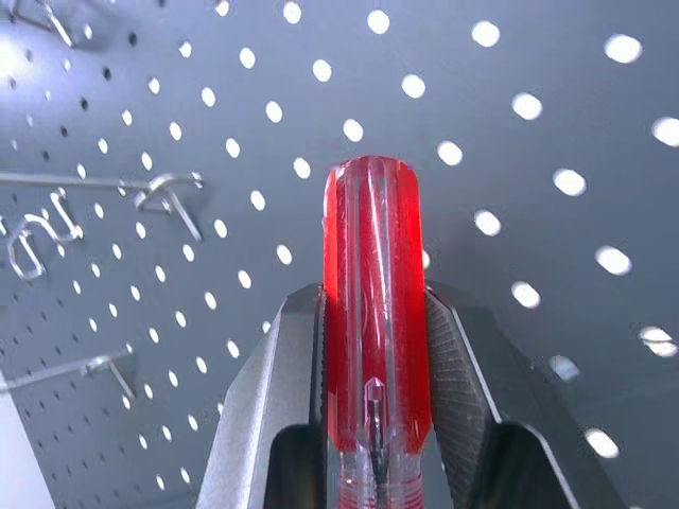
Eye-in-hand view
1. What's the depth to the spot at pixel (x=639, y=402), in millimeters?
about 112 mm
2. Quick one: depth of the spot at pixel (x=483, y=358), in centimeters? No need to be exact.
about 7 cm
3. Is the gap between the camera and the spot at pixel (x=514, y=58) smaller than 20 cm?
yes
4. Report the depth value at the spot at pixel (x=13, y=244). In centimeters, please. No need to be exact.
about 25 cm
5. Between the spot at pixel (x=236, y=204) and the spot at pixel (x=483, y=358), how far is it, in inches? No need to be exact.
about 5 in
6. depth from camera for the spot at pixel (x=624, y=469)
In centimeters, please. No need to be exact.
about 12 cm
